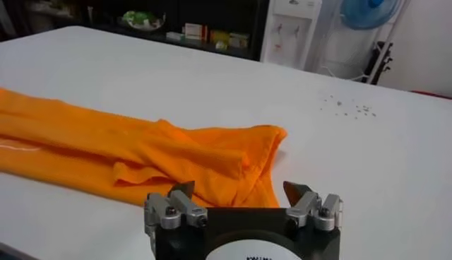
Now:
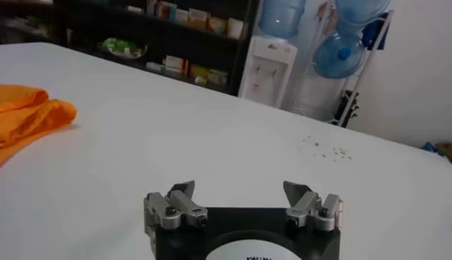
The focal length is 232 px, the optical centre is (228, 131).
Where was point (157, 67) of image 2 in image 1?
[176, 36]
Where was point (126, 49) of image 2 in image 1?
[145, 20]
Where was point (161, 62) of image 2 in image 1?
[180, 31]
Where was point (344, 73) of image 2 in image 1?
[376, 22]
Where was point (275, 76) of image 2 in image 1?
[298, 34]
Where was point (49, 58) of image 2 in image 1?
[81, 42]
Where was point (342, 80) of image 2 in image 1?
[374, 30]
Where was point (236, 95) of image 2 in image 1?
[258, 58]
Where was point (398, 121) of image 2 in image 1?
[440, 70]
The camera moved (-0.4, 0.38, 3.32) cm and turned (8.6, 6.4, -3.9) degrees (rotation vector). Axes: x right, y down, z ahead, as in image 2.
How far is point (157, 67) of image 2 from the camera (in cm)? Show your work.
In image 1: (176, 36)
Lens distortion: small
With the camera's turn undone = (176, 36) rotated by (-8.6, -6.4, 3.9) degrees = (157, 68)
Shift in y = 68 - 67 = 1 px, too small to triangulate
Depth ≈ 184.0 cm
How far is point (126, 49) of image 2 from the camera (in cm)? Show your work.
In image 1: (145, 20)
Lens distortion: small
With the camera's turn undone = (145, 20) rotated by (-8.6, -6.4, 3.9) degrees = (127, 50)
Shift in x = 127 - 126 = 1 px, too small to triangulate
Depth ≈ 177.8 cm
